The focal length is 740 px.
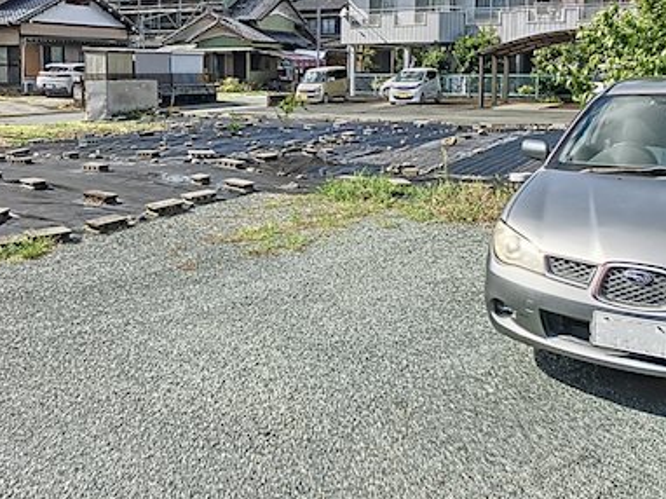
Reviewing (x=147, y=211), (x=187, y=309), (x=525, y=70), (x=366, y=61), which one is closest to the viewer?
(x=187, y=309)

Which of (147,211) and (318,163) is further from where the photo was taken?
(318,163)

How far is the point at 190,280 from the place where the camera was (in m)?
5.05

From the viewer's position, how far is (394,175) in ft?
32.7

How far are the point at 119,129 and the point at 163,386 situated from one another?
14402mm

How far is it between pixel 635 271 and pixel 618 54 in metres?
4.59

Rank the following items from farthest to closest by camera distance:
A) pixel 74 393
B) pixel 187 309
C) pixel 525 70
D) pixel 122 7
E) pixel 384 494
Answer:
pixel 122 7 → pixel 525 70 → pixel 187 309 → pixel 74 393 → pixel 384 494

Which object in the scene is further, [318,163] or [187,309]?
[318,163]

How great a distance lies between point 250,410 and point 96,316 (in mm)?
1552

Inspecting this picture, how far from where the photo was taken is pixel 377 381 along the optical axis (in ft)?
11.5

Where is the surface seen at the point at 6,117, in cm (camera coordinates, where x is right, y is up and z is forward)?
(-961, 387, 2083)

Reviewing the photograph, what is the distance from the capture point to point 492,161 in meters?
11.0

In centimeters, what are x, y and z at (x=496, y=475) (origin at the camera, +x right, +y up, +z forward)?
(57, -79, 277)

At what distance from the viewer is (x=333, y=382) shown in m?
3.48

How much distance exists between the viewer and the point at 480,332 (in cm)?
414

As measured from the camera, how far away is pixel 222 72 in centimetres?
4144

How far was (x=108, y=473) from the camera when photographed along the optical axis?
106 inches

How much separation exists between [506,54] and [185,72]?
1069cm

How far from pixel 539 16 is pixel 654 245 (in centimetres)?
3019

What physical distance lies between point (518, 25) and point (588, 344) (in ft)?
100

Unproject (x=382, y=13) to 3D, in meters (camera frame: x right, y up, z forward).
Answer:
(2.33, 11.38, 34.95)

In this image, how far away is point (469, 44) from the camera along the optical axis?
3127 cm

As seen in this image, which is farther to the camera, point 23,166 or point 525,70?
point 525,70
